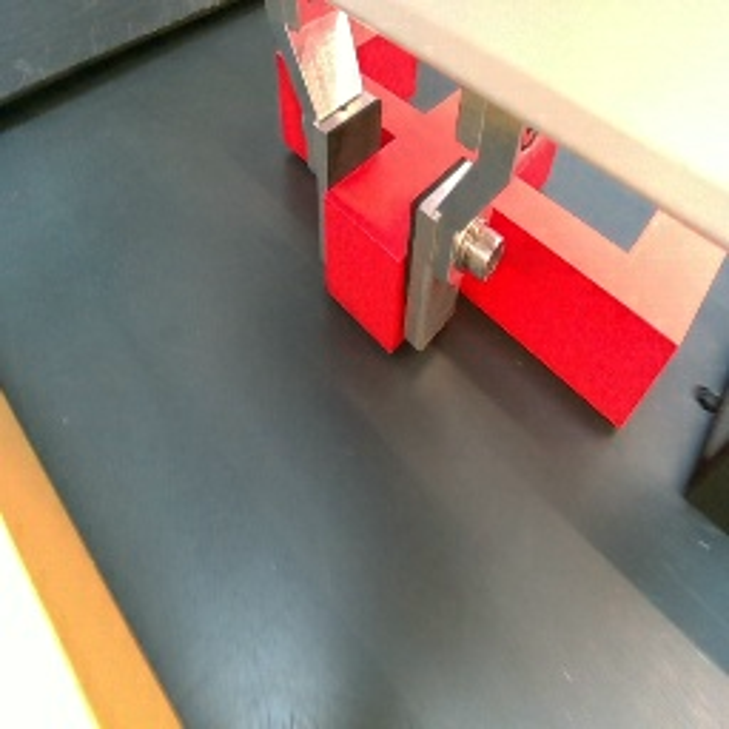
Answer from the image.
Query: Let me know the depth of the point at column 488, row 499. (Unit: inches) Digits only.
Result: 4.8
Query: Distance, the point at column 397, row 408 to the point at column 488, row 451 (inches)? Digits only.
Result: 1.1
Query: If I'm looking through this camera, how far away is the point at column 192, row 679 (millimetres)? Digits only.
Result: 101
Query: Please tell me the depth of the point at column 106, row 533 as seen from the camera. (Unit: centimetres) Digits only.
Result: 11.5
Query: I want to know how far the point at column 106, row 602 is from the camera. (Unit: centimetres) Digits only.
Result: 9.7
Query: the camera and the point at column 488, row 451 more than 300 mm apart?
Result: no
